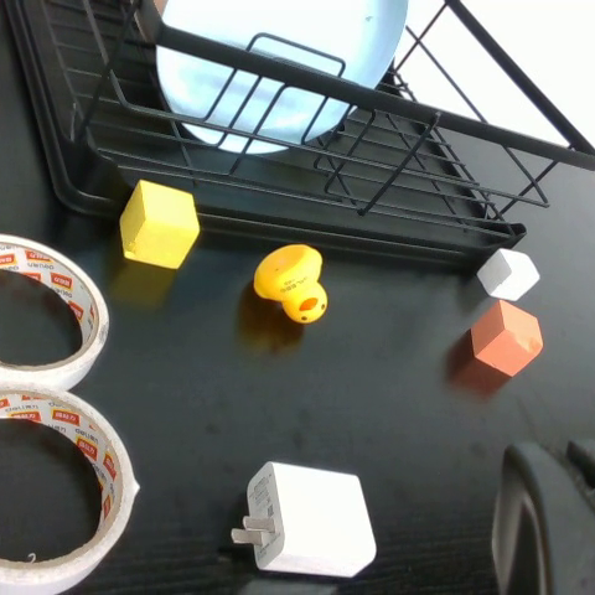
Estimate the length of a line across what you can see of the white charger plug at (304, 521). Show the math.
True span: about 6.0 cm
Edge pixels: (248, 513), (372, 531)
Span in pixels = sqrt((372 - 248)^2 + (531 - 513)^2) = 125 px
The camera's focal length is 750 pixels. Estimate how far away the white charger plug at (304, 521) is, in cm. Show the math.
Distance = focal length * true span / span in pixels = 750 * 6.0 / 125 = 36.0 cm
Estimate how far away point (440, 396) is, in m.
0.521
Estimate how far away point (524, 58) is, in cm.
106.4
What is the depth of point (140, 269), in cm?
46.0
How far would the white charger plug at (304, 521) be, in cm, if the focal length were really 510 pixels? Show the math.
Distance = focal length * true span / span in pixels = 510 * 6.0 / 125 = 24.5 cm
